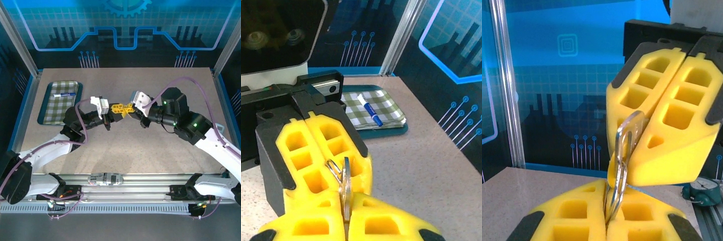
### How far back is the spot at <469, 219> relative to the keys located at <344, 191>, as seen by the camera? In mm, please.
About 448 millimeters

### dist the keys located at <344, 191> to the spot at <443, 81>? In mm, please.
About 719 millimeters

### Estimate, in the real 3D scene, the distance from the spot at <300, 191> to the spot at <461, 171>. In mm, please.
About 624 millimeters

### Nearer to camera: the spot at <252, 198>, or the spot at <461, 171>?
The spot at <252, 198>

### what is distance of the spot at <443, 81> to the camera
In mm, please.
About 731 millimeters

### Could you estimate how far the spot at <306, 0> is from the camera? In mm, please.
About 92 millimeters

